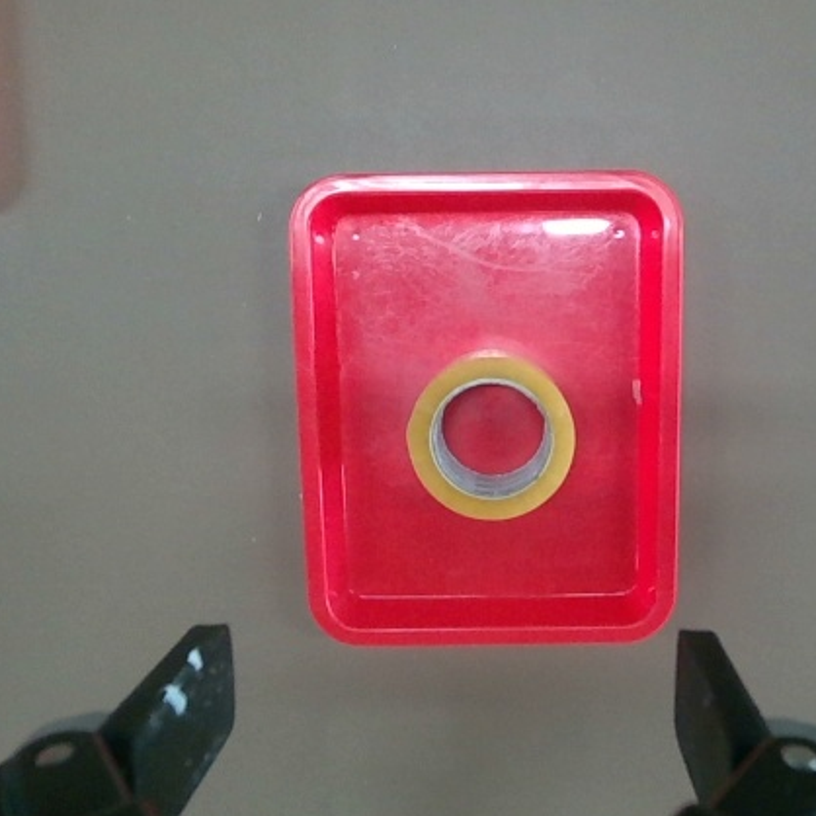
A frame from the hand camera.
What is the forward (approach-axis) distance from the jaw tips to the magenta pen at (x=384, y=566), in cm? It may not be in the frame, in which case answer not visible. not visible
Along the gripper's pointing direction, would the tape at (x=490, y=438) lie beyond a 90 cm advance? It may not be in the frame, in which case answer not visible. no
Can you see the tray? yes
